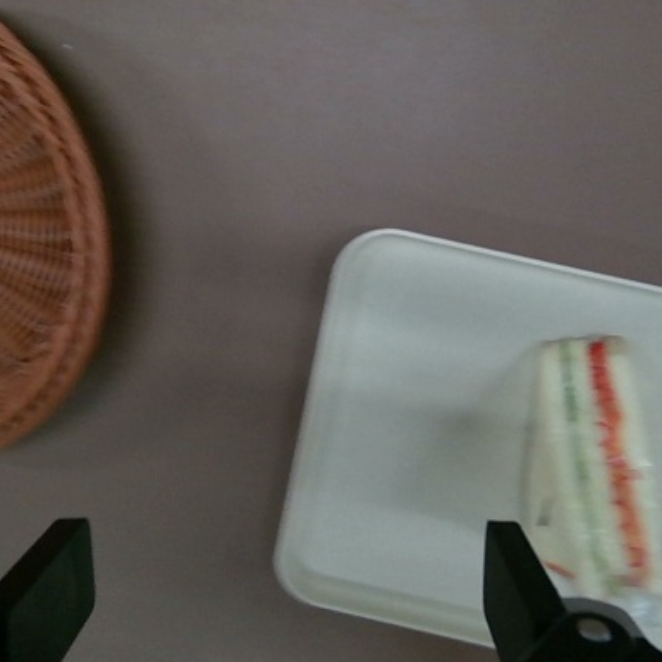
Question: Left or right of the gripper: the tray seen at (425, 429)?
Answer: right

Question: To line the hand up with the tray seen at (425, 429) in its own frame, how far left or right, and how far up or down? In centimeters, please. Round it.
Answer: 7 to the right, 6 down

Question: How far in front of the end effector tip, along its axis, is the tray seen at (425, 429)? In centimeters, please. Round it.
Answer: 26

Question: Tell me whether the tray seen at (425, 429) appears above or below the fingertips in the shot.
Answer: above

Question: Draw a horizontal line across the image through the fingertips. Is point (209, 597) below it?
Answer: yes

